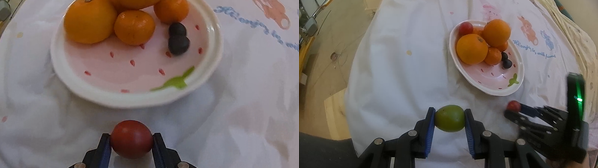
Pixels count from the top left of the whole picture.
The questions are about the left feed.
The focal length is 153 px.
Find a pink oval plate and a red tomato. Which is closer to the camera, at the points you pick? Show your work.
Pink oval plate: at (118, 68), depth ≈ 16.4 cm
Red tomato: at (131, 138), depth ≈ 10.8 cm
Compare the depths: 10.8 < 16.4
Answer: red tomato
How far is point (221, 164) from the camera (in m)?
0.113
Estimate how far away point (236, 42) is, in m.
0.143
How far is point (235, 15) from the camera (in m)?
0.153
